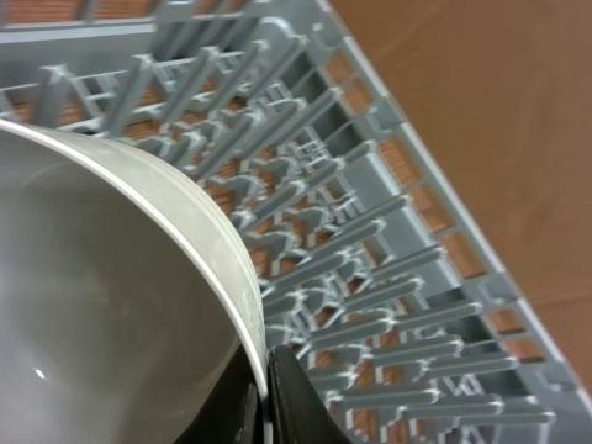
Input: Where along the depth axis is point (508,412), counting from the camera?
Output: about 0.393 m
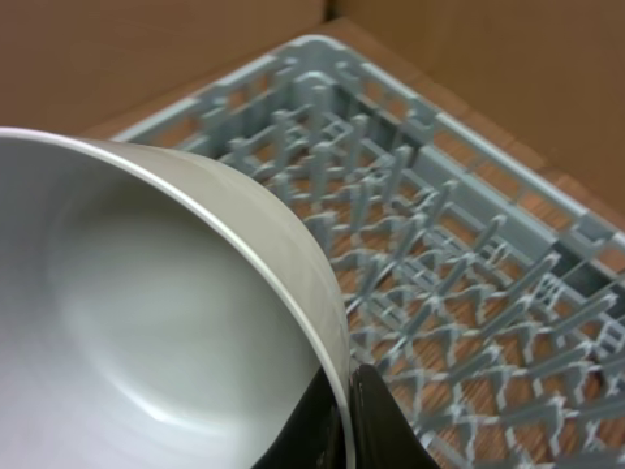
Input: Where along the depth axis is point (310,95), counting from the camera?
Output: about 0.460 m
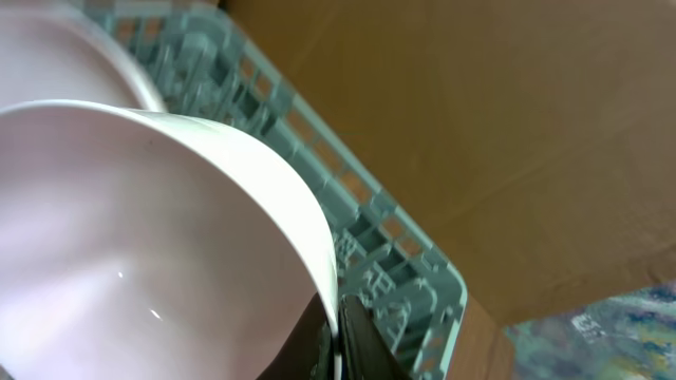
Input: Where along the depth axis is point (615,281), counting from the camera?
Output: about 0.471 m
